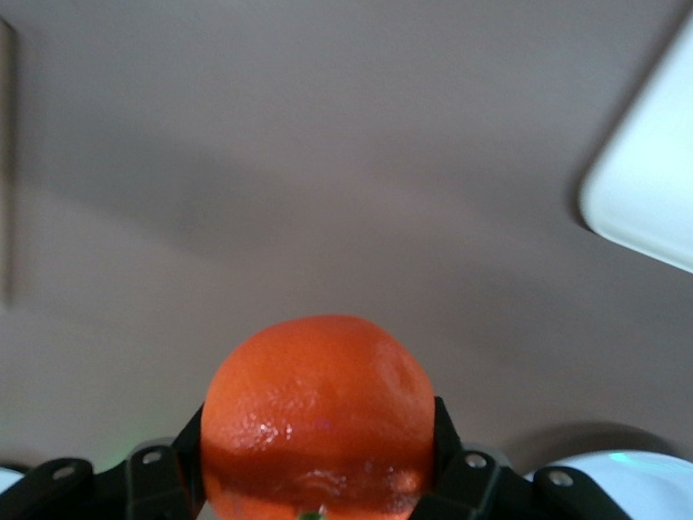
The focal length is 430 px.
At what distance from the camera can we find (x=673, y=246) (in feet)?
1.003

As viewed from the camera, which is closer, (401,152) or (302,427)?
(302,427)

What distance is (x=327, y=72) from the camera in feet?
0.934

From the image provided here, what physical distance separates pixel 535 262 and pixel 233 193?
23.6 cm

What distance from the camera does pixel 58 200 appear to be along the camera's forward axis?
0.340 m

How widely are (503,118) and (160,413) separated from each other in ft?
1.339

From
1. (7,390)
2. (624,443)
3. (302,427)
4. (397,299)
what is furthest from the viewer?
(7,390)

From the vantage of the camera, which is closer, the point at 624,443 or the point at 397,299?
the point at 397,299

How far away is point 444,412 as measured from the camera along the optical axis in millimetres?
143

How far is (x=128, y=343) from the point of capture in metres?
0.394

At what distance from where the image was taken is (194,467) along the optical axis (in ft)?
0.400

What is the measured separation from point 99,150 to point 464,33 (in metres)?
0.269

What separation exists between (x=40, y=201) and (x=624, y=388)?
1.677 ft

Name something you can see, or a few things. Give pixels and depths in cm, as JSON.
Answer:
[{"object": "orange", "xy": [319, 413], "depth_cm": 10.9}]

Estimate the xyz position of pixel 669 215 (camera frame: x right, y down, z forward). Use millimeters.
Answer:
(227, -32, 297)

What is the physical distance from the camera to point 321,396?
0.111 metres

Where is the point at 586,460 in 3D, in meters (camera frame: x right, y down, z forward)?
(0.217, 0.181, 0.379)

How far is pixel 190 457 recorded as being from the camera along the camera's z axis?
12.0cm
